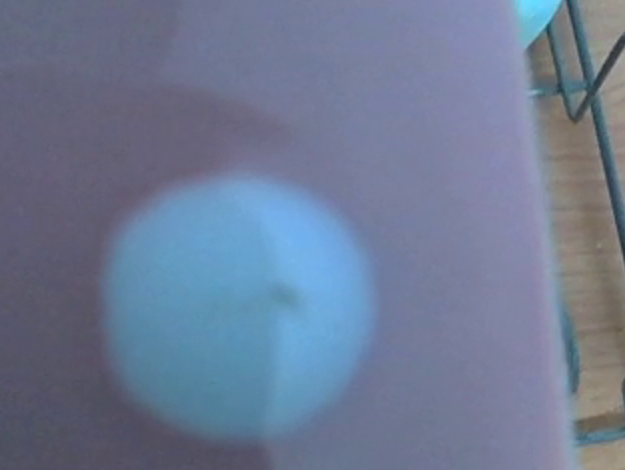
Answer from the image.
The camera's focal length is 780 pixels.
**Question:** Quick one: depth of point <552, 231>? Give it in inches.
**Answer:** 9.7in

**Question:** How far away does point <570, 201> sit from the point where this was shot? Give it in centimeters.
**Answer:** 24.8cm

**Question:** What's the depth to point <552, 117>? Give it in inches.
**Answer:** 10.1in

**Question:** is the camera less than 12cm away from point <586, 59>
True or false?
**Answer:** false

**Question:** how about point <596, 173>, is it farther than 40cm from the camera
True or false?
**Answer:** false

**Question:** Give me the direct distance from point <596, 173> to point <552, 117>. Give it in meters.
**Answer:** 0.024m

